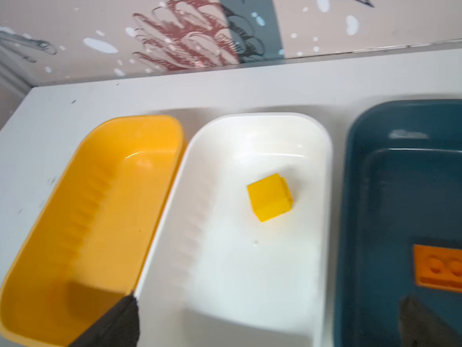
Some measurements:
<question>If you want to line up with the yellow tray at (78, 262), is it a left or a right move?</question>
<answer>left</answer>
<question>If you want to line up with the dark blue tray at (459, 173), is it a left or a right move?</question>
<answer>right</answer>
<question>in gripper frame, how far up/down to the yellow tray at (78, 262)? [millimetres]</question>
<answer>down by 174 millimetres</answer>
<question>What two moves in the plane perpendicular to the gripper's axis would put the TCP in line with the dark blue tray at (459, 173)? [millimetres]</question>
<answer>right by 196 millimetres, then down by 47 millimetres</answer>
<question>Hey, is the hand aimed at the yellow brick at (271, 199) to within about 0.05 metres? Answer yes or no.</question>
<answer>no</answer>
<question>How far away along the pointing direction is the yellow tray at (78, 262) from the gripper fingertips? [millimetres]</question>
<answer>181 millimetres</answer>
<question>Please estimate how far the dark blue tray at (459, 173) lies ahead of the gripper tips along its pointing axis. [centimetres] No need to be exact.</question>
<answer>18 centimetres</answer>
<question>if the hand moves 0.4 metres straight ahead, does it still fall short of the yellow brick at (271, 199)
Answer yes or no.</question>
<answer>no</answer>
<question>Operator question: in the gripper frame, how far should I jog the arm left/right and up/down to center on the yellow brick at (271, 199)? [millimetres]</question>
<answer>right by 2 millimetres, then down by 73 millimetres</answer>
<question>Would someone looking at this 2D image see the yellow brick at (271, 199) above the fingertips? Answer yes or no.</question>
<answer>yes</answer>
